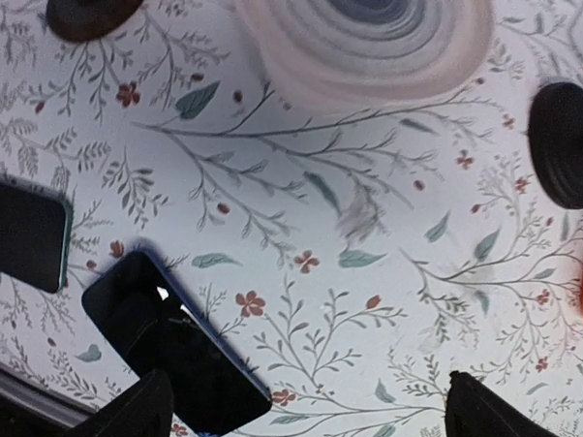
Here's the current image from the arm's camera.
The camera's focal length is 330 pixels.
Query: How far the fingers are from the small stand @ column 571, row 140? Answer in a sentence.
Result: Measured at the fingertips, my distance to the small stand @ column 571, row 140 is 10.8 inches.
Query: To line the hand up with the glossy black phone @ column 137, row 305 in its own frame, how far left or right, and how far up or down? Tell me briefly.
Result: Move 4.4 inches left and 1.7 inches down.
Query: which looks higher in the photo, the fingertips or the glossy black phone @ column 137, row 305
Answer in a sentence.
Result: In the photo, the glossy black phone @ column 137, row 305 appears higher than the fingertips.
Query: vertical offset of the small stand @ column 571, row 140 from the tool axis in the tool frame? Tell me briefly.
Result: Move 2.5 inches up.
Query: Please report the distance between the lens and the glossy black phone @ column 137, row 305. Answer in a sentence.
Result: The depth of the glossy black phone @ column 137, row 305 is 7.7 inches.
